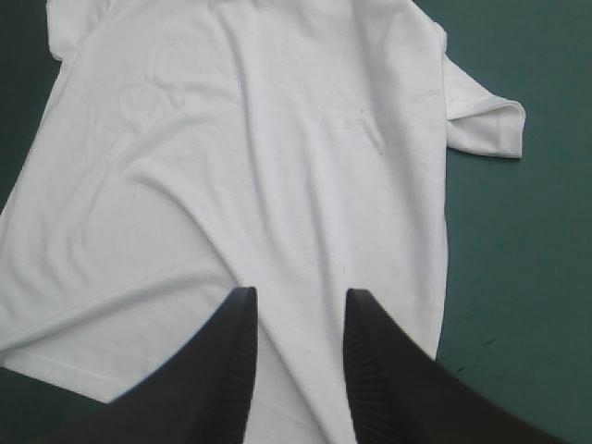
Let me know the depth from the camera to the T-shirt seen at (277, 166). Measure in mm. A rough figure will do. 462
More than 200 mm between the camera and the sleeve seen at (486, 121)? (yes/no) yes
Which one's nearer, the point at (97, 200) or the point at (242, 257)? point at (242, 257)
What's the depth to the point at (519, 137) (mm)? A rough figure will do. 416
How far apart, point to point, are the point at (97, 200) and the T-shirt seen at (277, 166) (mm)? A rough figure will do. 204
